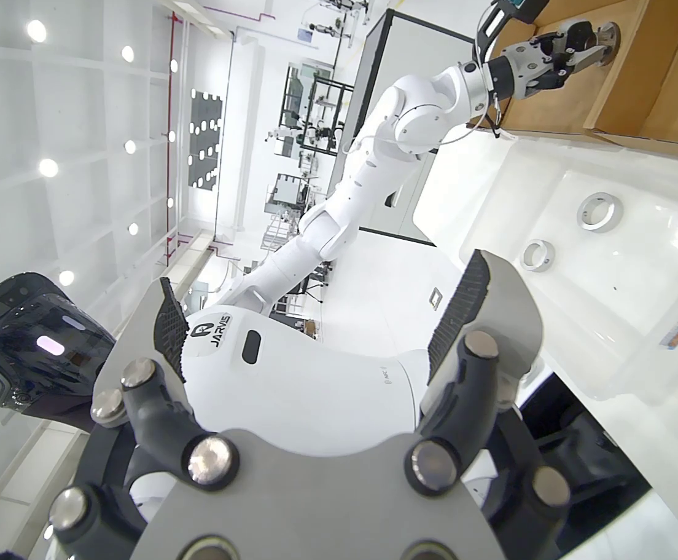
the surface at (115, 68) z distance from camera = 371.4 cm
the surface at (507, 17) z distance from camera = 31.7 cm
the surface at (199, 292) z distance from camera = 585.9 cm
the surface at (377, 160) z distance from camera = 45.3 cm
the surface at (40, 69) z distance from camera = 273.9 cm
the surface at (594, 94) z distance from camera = 39.7 cm
